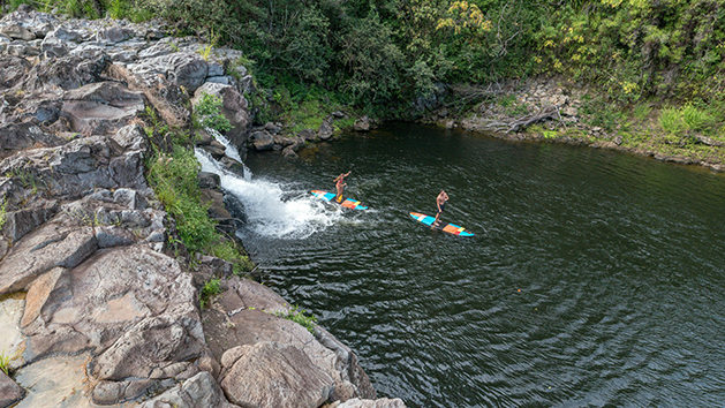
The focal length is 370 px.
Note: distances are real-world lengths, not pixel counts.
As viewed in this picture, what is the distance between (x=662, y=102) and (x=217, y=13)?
110 ft

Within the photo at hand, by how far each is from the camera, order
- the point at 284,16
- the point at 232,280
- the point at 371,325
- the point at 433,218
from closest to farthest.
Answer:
the point at 232,280
the point at 371,325
the point at 433,218
the point at 284,16

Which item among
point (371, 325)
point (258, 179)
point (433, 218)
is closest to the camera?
point (371, 325)

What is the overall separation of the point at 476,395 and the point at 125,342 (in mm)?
6895

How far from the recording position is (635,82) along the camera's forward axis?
29.5 m

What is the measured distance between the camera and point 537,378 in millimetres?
8562

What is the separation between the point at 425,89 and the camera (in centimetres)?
3031

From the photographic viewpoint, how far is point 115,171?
8141mm

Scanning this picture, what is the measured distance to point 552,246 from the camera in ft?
46.7

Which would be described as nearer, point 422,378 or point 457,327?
point 422,378

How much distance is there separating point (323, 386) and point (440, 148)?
897 inches

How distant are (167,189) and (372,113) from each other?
24.5 m

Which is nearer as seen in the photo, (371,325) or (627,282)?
(371,325)

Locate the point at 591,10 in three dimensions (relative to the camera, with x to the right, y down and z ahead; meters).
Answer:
(19.44, -16.36, 31.11)

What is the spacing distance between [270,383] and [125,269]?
11.0 feet

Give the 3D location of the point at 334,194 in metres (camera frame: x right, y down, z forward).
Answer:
(-1.30, -0.46, 17.30)

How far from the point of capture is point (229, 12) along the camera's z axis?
77.0 ft

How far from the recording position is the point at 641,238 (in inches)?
599

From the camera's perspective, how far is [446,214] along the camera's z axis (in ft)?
53.6

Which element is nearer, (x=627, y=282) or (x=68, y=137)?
(x=68, y=137)

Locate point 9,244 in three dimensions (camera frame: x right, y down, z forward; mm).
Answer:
(-6023, 699, 6270)

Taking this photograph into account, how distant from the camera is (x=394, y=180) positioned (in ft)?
65.2

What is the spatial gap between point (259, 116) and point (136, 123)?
590 inches
